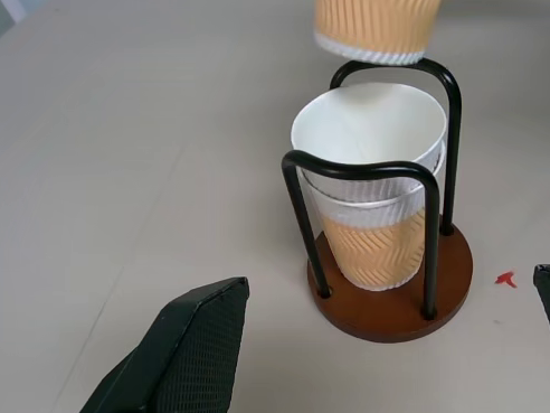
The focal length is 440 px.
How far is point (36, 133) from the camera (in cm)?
42.7
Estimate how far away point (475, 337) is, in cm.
24.8
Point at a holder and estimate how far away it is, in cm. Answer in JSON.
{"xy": [395, 315], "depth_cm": 25.1}
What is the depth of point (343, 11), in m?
0.18
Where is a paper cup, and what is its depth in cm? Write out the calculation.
Pixel: (377, 7)
Edges: (315, 13), (435, 13)
Span in the image = 435 − 315 = 120 px
Physical span ≈ 5.0 cm
Depth = focal length × physical span ÷ span in the image = 440 × 5.0 ÷ 120 = 18.3 cm
